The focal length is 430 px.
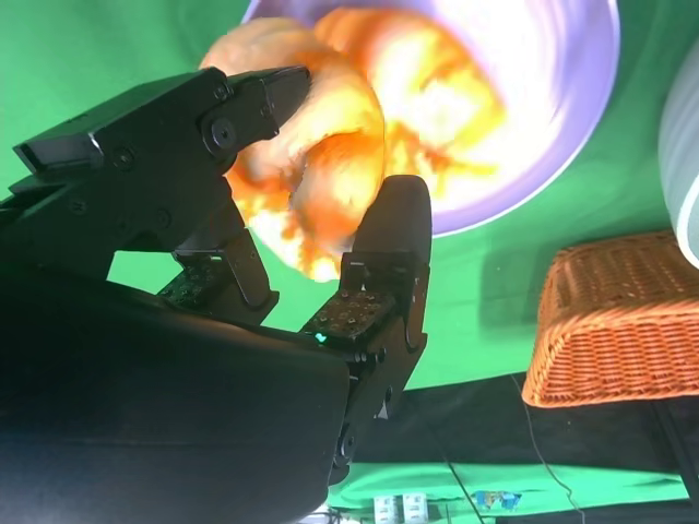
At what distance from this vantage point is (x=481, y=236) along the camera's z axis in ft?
1.078

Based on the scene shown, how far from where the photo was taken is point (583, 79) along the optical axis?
0.216 meters

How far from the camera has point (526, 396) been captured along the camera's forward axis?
15.77 inches

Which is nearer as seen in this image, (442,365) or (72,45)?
(72,45)

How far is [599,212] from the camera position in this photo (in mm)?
315

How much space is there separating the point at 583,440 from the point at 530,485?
5.48 inches

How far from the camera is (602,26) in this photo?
0.189 m

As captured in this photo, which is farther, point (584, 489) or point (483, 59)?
point (584, 489)

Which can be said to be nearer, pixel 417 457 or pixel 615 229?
pixel 615 229

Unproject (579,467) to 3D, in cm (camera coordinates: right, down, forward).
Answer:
(41.3, 38.3, 77.6)

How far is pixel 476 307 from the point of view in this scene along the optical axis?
0.410 meters

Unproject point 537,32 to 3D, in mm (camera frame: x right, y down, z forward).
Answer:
(89, -112, 204)

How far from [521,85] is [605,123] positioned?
7.0cm

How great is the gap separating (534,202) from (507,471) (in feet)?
2.209

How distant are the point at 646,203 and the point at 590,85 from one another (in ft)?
0.464

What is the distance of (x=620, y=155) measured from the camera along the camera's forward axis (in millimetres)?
274

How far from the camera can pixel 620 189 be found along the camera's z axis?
0.298 meters
